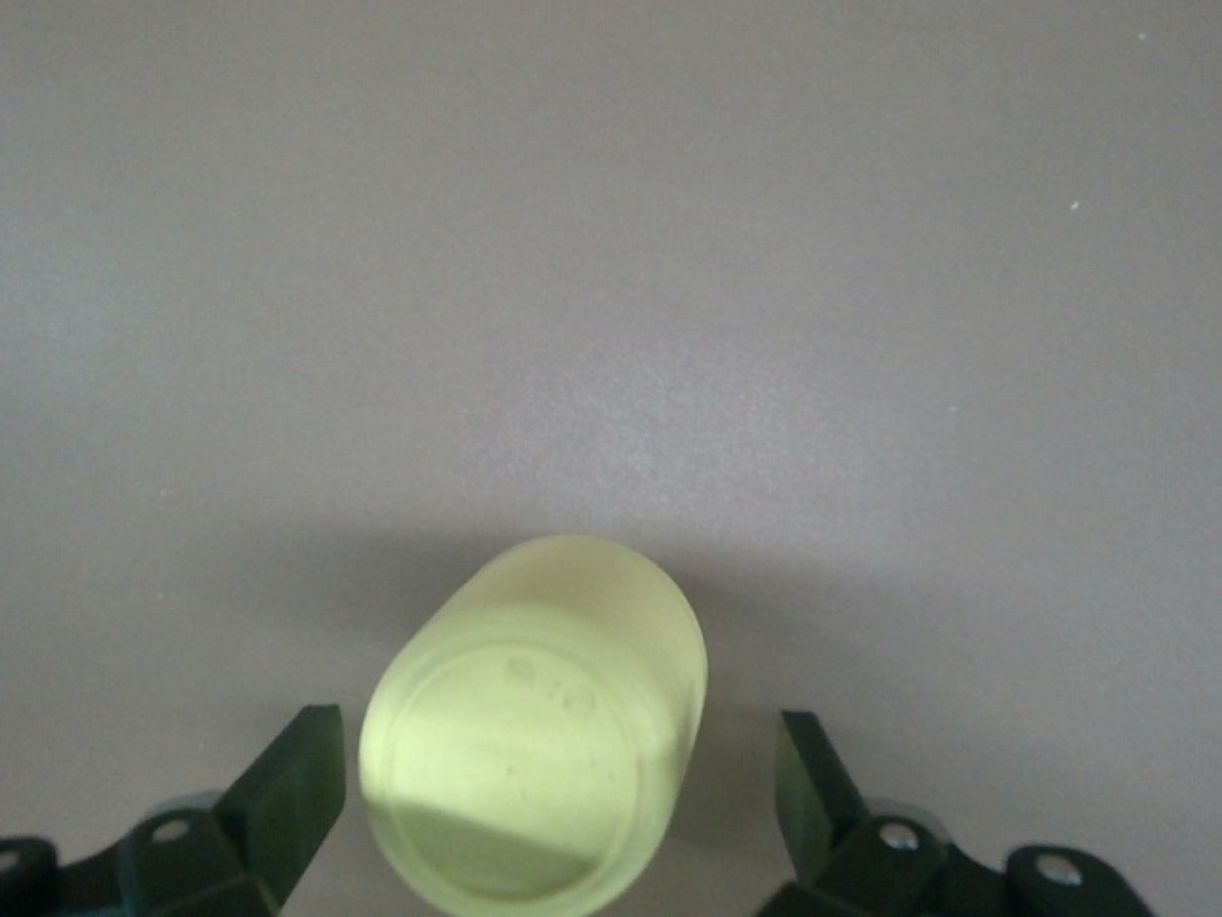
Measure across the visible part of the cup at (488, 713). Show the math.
Real size ≈ 5.5 cm
Edge pixels: (383, 680), (683, 776)
Size in pixels = √((683 − 383)² + (776 − 680)²) = 315 px
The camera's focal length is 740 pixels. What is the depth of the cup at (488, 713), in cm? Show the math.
Depth = focal length × real size ÷ size in pixels = 740 × 5.5 ÷ 315 = 12.9 cm
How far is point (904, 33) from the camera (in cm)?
21.6
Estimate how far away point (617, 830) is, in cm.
12.2
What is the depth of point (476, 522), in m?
0.212
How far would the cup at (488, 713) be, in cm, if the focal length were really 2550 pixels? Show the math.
Depth = focal length × real size ÷ size in pixels = 2550 × 5.5 ÷ 315 = 44.5 cm
